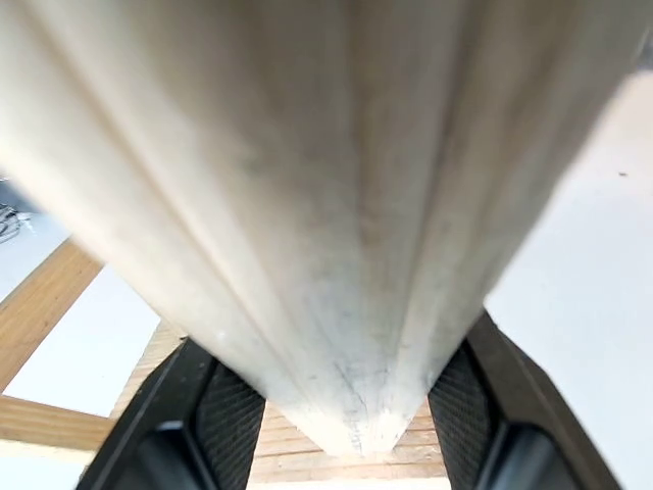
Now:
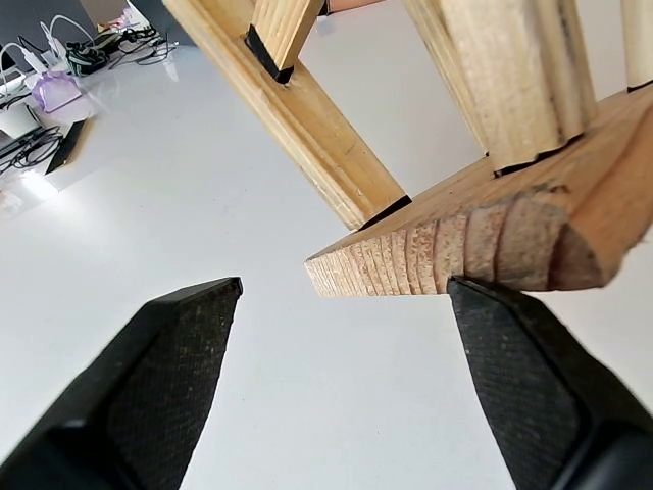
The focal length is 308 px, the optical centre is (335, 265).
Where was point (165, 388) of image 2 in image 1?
on the gripper
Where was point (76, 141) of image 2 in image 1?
out of view
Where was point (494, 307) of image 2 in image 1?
on the gripper
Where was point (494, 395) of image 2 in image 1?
on the gripper
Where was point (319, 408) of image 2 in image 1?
out of view
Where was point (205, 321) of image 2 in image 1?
on the gripper
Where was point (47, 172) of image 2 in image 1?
out of view
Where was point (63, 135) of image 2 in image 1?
out of view
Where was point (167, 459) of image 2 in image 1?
on the gripper
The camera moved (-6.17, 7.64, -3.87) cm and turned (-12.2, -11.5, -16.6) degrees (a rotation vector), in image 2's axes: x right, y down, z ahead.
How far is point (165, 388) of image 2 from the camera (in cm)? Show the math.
In image 1: it moves with the camera, so can't triangulate
Depth by eye: about 6.2 cm
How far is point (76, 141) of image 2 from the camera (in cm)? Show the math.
In image 1: out of view, so can't triangulate
Depth by eye: about 57.1 cm
